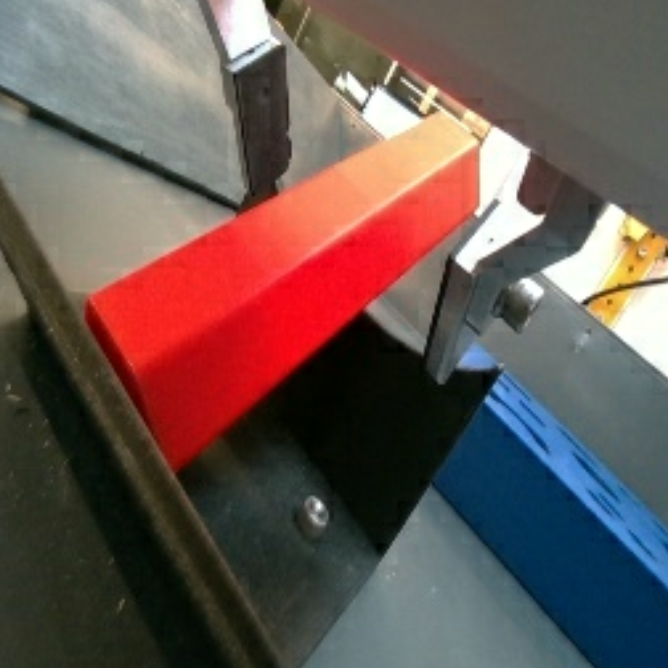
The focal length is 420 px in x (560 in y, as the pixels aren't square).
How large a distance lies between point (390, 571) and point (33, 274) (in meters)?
0.142

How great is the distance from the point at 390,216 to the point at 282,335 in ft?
0.166

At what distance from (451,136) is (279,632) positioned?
14.7 cm

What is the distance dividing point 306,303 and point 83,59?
25.6cm

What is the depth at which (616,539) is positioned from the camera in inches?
8.51

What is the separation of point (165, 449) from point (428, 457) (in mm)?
90

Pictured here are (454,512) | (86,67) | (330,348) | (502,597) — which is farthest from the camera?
(86,67)

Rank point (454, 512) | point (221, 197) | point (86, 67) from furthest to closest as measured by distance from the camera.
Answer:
point (221, 197) > point (86, 67) > point (454, 512)

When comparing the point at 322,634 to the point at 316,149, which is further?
the point at 316,149

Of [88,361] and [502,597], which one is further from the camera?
[502,597]

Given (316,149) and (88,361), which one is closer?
(88,361)

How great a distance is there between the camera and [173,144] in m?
0.333

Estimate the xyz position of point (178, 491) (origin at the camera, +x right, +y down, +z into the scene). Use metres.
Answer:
(-0.026, 0.020, 0.070)

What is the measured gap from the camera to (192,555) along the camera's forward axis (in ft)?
0.213

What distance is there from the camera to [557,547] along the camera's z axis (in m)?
0.227

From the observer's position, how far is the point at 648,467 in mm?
468

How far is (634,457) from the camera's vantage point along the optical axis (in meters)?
0.474

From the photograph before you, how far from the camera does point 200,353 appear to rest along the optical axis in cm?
9.7

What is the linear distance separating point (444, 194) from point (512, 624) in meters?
0.156

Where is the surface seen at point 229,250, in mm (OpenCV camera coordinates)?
(-28, -17, 111)

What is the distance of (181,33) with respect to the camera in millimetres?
354

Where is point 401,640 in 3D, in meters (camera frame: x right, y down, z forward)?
(0.023, 0.079, 0.142)

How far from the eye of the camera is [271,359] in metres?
0.114
